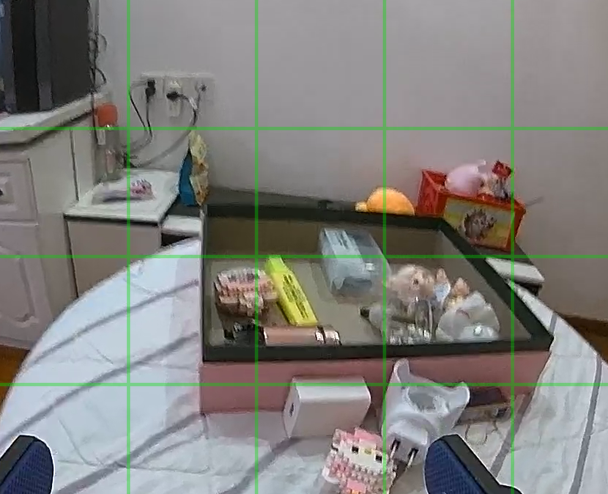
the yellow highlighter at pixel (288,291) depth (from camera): 405 mm.
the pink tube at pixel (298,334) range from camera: 303 mm.
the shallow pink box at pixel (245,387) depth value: 280 mm.
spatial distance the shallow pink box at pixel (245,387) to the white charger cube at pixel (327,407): 55 mm.
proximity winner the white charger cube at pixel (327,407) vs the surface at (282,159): The white charger cube at pixel (327,407).
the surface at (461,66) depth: 1381 mm.
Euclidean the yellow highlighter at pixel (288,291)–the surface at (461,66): 1303 mm.
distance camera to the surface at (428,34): 1338 mm.
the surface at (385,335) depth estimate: 374 mm.
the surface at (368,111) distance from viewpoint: 1456 mm.
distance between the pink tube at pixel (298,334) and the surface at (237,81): 1274 mm.
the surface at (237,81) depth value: 1406 mm.
